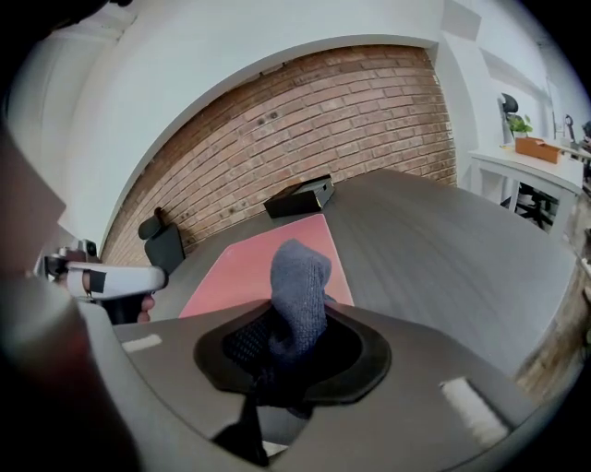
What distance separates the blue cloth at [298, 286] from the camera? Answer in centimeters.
8.6 centimeters, roughly.
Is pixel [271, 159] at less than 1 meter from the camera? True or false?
True
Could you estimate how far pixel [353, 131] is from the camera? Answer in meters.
0.582 meters, roughly.
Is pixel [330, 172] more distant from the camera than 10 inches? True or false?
True
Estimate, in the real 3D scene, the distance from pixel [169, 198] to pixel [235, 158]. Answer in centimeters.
They're about 60.7 centimeters apart.
